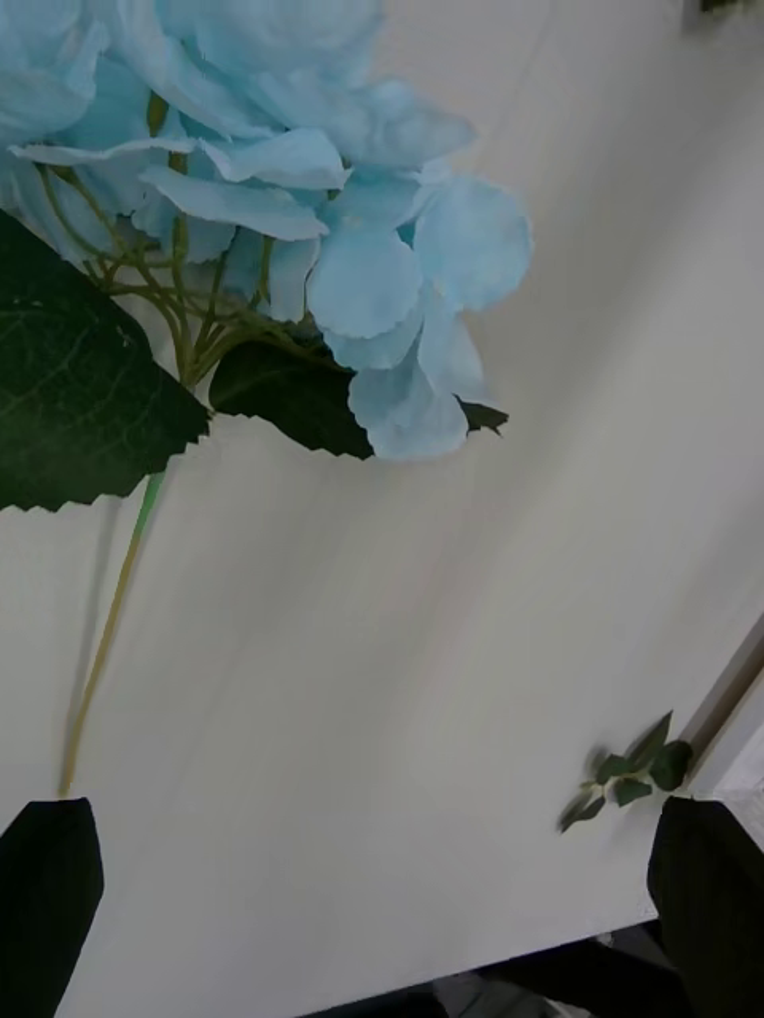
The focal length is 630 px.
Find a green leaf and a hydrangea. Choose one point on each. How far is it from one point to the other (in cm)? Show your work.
Green leaf: pixel (672, 765), depth ~ 52.4 cm
Hydrangea: pixel (358, 213), depth ~ 13.6 cm
Offset across the image ~ 37.9 cm
Depth offset = 52.4 - 13.6 = 38.8 cm
Distance = sqrt(offset across the image**2 + depth offset**2) = sqrt(37.9**2 + 38.8**2) = 54.2 cm
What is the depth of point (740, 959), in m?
0.08
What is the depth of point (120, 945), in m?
0.31
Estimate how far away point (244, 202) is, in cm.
11.4
